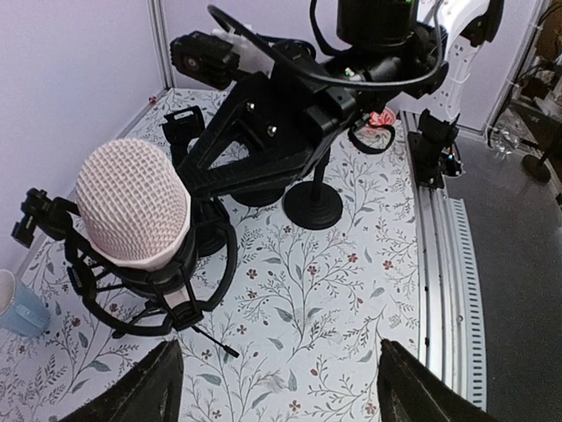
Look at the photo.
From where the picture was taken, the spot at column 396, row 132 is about 73.5 centimeters away.
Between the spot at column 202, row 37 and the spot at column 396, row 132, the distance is 65.8 centimeters.
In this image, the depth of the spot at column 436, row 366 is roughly 36.3 centimeters.
